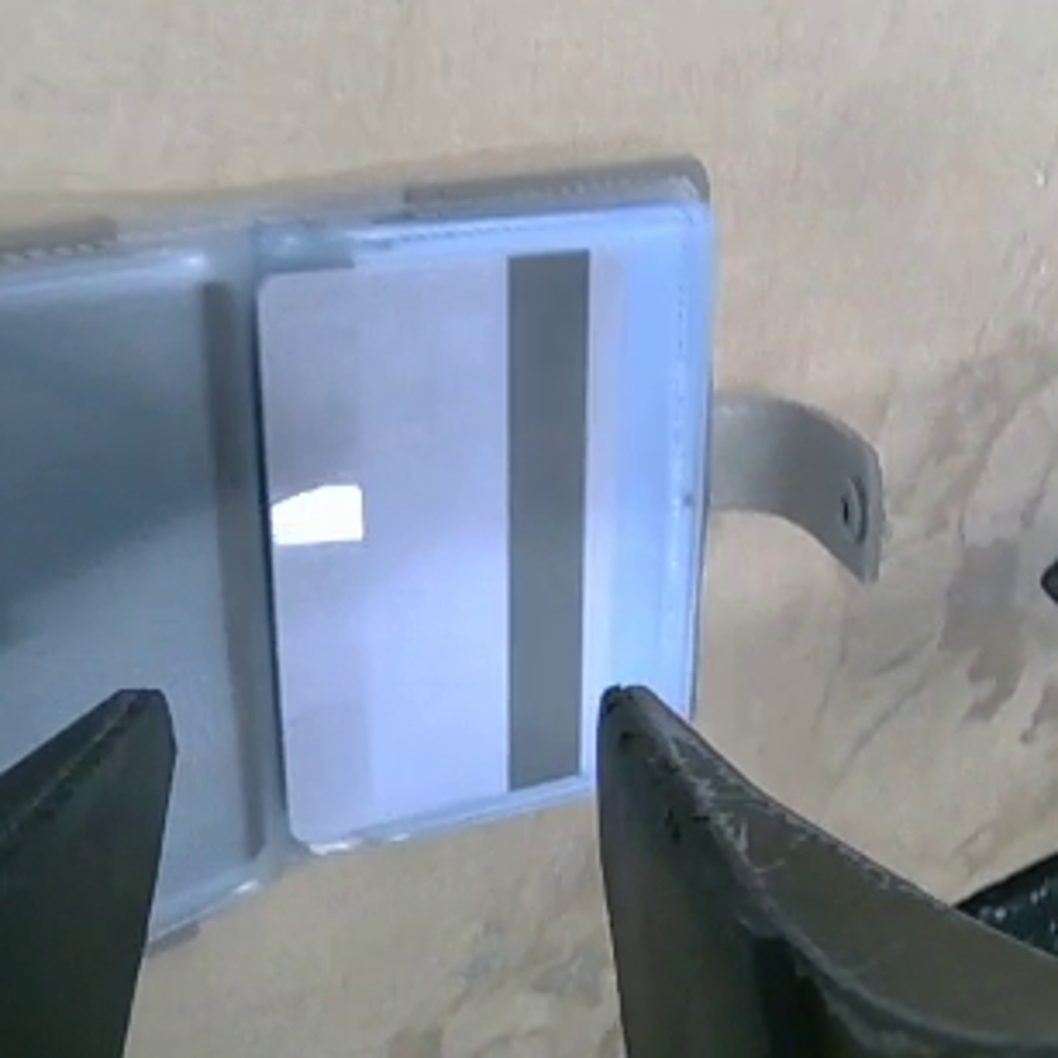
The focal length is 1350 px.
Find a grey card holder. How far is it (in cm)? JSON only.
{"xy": [342, 470], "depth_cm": 18.5}
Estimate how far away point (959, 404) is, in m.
0.28
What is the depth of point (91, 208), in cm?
16.9
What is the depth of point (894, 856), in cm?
31.2
